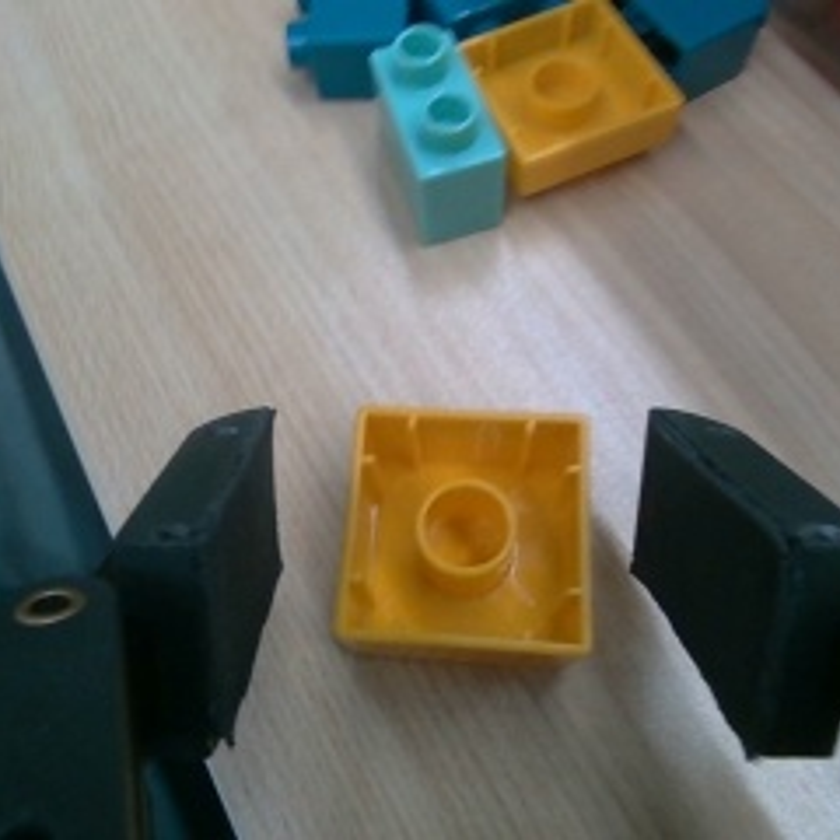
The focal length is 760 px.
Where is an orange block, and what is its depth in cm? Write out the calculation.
Position in the image: (463, 586)
Edge pixels: (462, 656), (470, 415)
Size in pixels = sqrt((470 - 462)^2 + (656 - 415)^2) = 241 px
Physical size: about 3.5 cm
Distance from the camera = focal length * physical size / size in pixels = 760 * 3.5 / 241 = 11.0 cm
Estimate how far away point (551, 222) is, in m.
0.143
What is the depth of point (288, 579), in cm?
12.1
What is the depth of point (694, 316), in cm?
13.3
